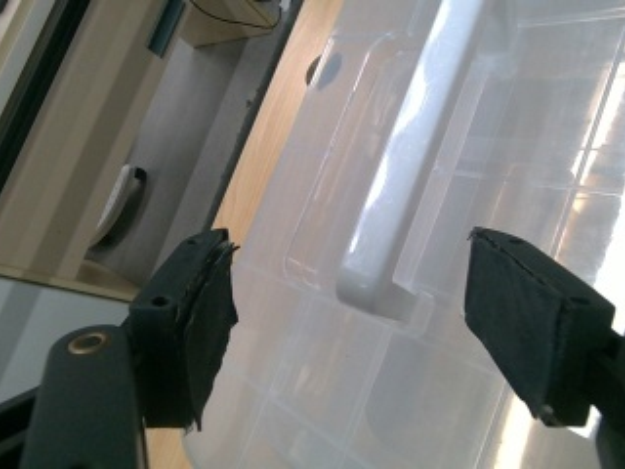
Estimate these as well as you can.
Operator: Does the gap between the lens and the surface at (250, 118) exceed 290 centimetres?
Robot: no
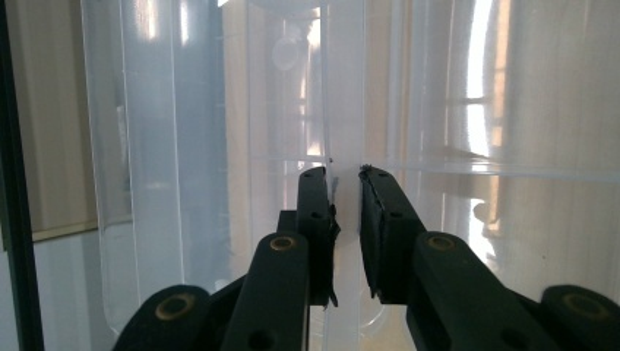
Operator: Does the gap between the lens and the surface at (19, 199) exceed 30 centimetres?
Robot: yes
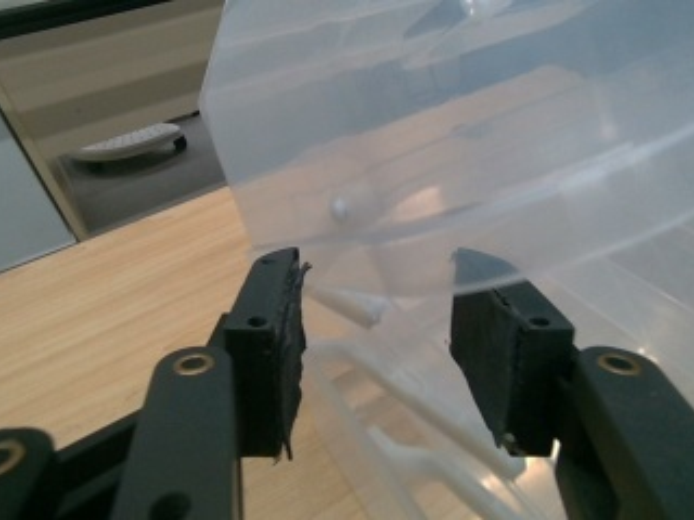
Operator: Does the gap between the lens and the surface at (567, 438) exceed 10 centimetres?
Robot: no
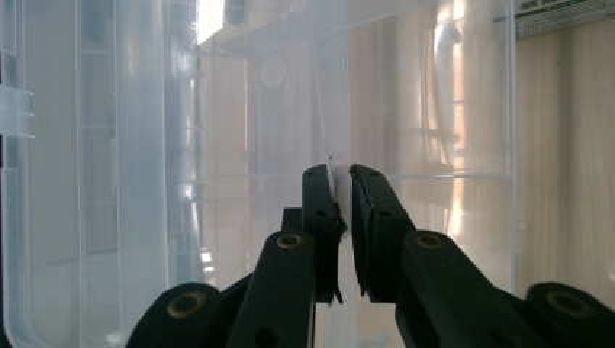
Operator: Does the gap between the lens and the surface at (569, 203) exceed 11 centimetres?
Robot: yes
